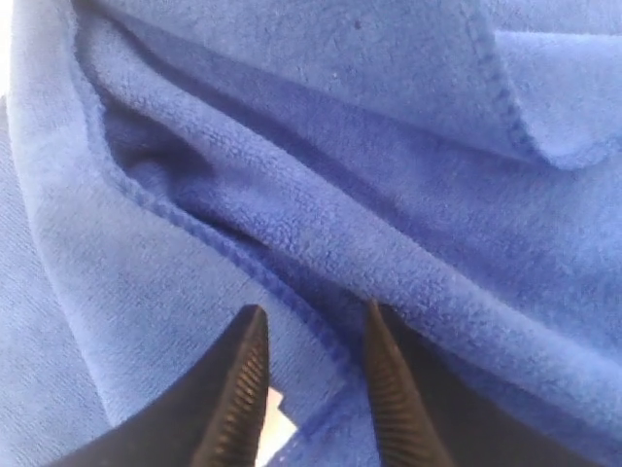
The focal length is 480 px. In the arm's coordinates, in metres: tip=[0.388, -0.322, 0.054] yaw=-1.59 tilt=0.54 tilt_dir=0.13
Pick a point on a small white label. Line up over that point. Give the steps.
Small white label: at (274, 428)
Spot straight below the gripper: (316, 339)
Error right in the picture: about -0.011 m
Error up in the picture: about -0.022 m
Picture right, in the arm's axes = (cos(yaw), sin(yaw)) = (cos(-1.59), sin(-1.59)) = (-0.019, -1.000)
Picture up, in the arm's axes = (-sin(yaw), cos(yaw)) = (1.000, -0.019)
Move = error right * picture right + error up * picture up = -0.011 * (-0.019, -1.000) + (-0.022) * (1.000, -0.019) = (-0.022, 0.011) m
Goal = tip + move = (0.388, -0.322) + (-0.022, 0.011) = (0.366, -0.311) m
Distance to move = sqrt((-0.022)^2 + 0.011^2) = 0.025 m
Lined up to begin with (within 0.02 m)? 0.025 >= 0.02, so no
